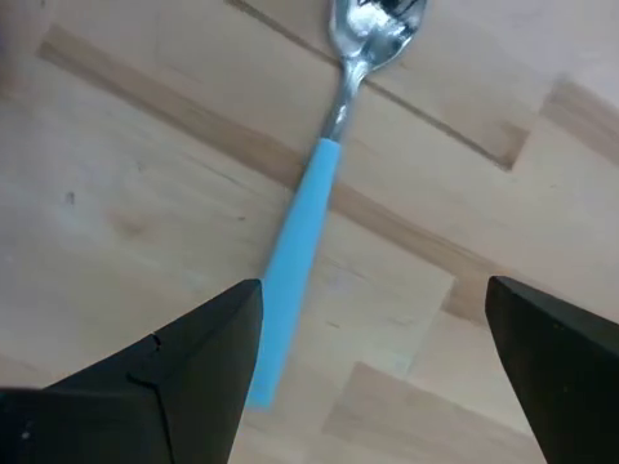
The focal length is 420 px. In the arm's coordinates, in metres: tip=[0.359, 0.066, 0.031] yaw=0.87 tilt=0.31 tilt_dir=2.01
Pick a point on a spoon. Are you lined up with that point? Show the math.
Spoon: pixel (374, 25)
Spot straight below the gripper: (359, 271)
Error right in the picture ≈ 0.003 m
Error up in the picture ≈ 0.082 m
Picture right, in the arm's axes = (cos(yaw), sin(yaw)) = (cos(0.87), sin(0.87)) = (0.645, 0.764)
Picture up, in the arm's axes = (-sin(yaw), cos(yaw)) = (-0.764, 0.645)
Move = error right * picture right + error up * picture up = 0.003 * (0.645, 0.764) + 0.082 * (-0.764, 0.645) = (-0.061, 0.055) m
New position = tip + move = (0.359, 0.066) + (-0.061, 0.055) = (0.298, 0.121) m
Length of the move = sqrt((-0.061)^2 + 0.055^2) = 0.082 m
Lined up (within 0.02 m)? 0.082 >= 0.02, so no
